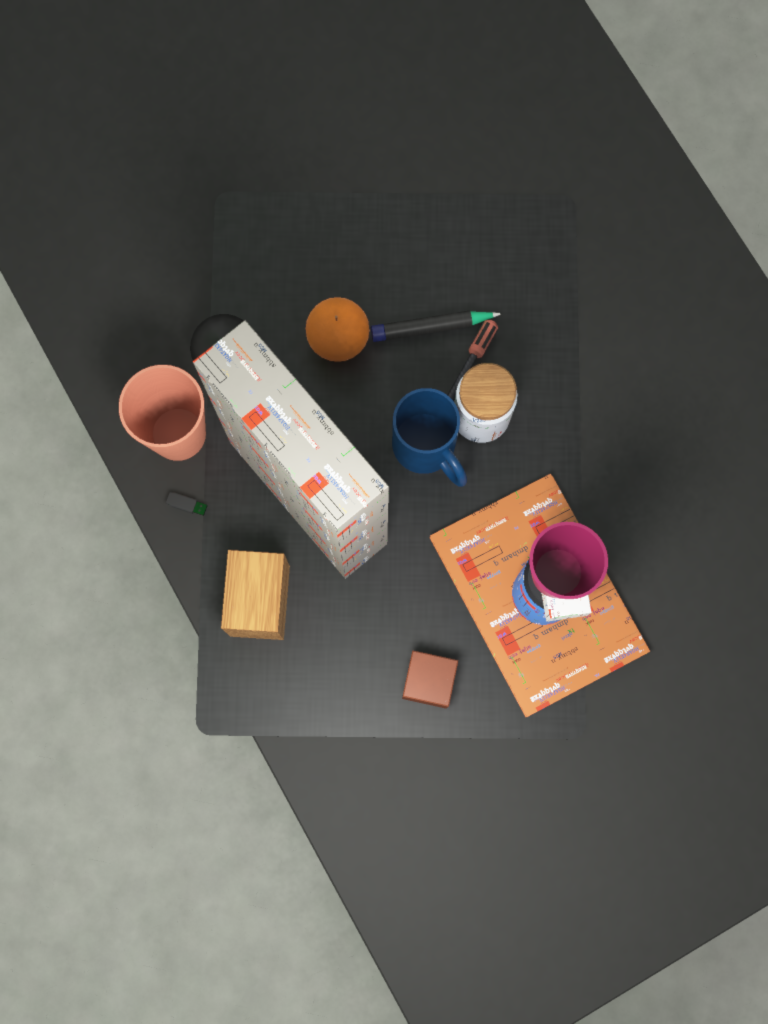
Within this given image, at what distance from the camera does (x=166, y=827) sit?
2254 mm

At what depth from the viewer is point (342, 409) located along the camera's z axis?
57.09 inches

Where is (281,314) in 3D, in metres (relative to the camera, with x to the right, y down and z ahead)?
(-0.114, -0.220, 1.471)

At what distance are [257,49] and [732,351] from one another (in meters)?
0.646

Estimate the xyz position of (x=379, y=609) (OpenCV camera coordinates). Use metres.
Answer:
(-0.005, 0.104, 1.408)

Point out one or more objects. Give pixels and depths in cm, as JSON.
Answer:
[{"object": "jar", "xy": [485, 402], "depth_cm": 134.6}, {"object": "mug", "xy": [426, 431], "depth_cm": 144.1}]

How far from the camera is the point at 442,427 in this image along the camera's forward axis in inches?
56.78

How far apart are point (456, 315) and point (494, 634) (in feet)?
1.155

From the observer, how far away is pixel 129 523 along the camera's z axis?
92.72 inches

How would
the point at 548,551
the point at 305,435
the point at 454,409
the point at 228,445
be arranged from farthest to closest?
the point at 228,445
the point at 454,409
the point at 548,551
the point at 305,435

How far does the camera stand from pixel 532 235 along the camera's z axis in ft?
4.887

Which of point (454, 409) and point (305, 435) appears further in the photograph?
point (454, 409)

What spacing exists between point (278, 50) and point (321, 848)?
2.954 feet

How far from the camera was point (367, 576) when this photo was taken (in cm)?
141.5

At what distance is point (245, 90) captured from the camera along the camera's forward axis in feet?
5.000

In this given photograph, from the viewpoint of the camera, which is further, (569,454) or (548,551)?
(569,454)

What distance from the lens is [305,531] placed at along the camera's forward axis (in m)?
1.420

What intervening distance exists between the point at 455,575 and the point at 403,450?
0.480 ft
